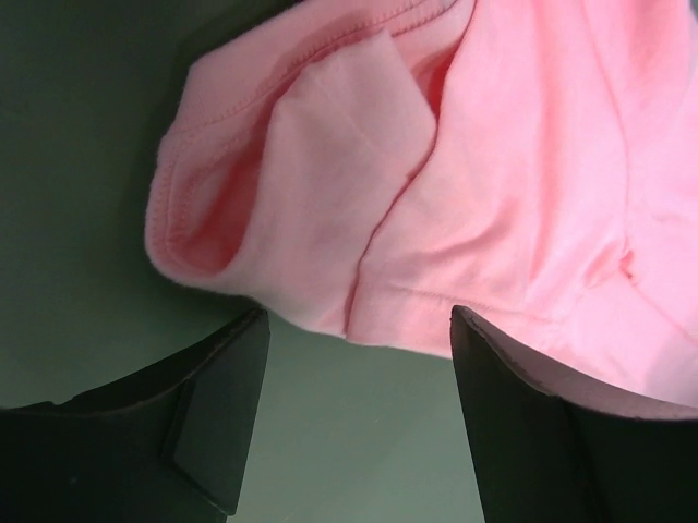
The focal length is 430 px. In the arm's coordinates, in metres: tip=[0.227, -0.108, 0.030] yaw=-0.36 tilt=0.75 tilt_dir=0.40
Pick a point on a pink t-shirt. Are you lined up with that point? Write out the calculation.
Pink t-shirt: pixel (376, 166)
Going straight down, the gripper lands at: (339, 303)
Error right in the image ≈ 0.008 m
Error up in the image ≈ 0.051 m
Image right, in the arm's axes = (cos(yaw), sin(yaw)) = (cos(-0.36), sin(-0.36)) = (0.936, -0.352)
Image up, in the arm's axes = (-sin(yaw), cos(yaw)) = (0.352, 0.936)
Move = error right × image right + error up × image up = 0.008 × (0.936, -0.352) + 0.051 × (0.352, 0.936) = (0.025, 0.045) m
Target = tip + move = (0.227, -0.108) + (0.025, 0.045) = (0.252, -0.063) m
Distance to move = √(0.025² + 0.045²) = 0.051 m
Lined up (within 0.02 m)? 0.051 ≥ 0.02, so no
